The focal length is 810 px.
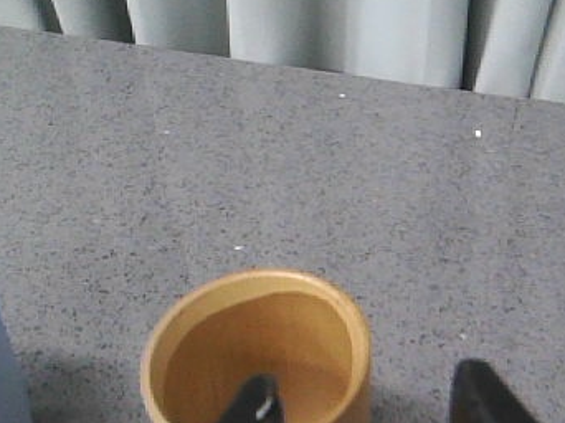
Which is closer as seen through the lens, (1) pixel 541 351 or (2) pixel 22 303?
(1) pixel 541 351

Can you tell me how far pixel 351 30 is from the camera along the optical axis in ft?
2.09

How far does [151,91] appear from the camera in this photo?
0.63 metres

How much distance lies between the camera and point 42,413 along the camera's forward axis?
429 millimetres

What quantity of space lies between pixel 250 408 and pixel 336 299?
0.21m

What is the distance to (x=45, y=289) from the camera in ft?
1.61

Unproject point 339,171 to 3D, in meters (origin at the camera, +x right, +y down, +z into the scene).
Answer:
(0.039, -0.028, 0.552)

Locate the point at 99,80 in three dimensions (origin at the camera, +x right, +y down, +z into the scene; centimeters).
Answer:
(-13.9, -10.1, 64.3)

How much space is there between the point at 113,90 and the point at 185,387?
1.200ft

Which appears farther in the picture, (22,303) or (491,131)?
(491,131)

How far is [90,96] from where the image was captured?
628mm

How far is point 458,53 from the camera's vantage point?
0.60 meters

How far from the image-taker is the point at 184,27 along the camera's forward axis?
68.6cm

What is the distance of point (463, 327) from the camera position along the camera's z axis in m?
0.45

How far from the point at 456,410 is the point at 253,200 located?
0.44 meters

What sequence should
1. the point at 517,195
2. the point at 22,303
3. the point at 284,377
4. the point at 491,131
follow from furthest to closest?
the point at 491,131 → the point at 517,195 → the point at 22,303 → the point at 284,377

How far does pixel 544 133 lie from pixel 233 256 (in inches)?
9.52

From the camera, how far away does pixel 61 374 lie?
446 mm

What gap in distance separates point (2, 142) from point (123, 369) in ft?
0.74

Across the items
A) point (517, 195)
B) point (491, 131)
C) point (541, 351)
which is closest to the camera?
point (541, 351)

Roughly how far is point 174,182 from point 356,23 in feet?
0.64

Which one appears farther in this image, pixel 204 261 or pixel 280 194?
pixel 280 194

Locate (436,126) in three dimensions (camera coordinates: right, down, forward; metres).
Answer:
(0.111, -0.062, 0.579)
